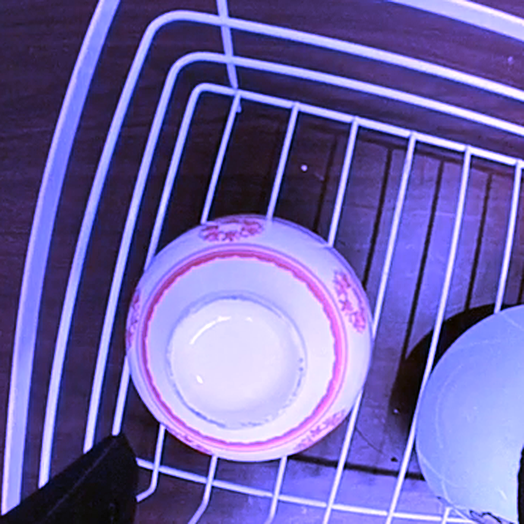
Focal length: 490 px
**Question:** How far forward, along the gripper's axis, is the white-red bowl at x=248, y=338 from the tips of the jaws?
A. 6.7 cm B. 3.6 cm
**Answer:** A.

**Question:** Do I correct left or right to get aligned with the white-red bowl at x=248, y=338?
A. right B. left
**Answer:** B.

